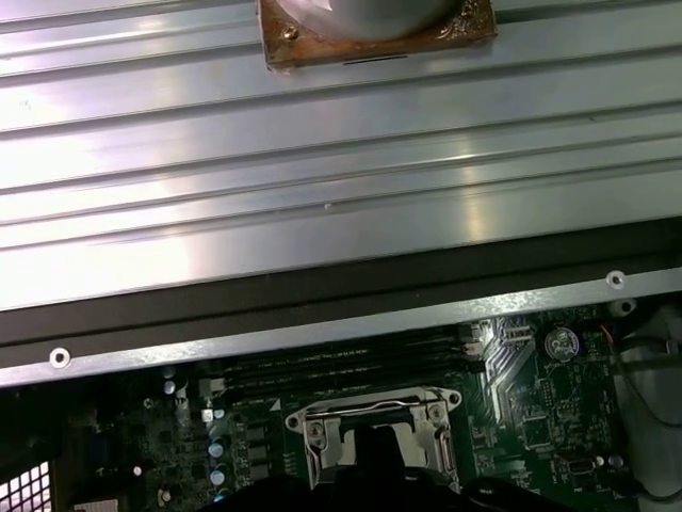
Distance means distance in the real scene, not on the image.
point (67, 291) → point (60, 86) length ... 14 cm
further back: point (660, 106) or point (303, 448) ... Point (660, 106)
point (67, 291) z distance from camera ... 28 cm
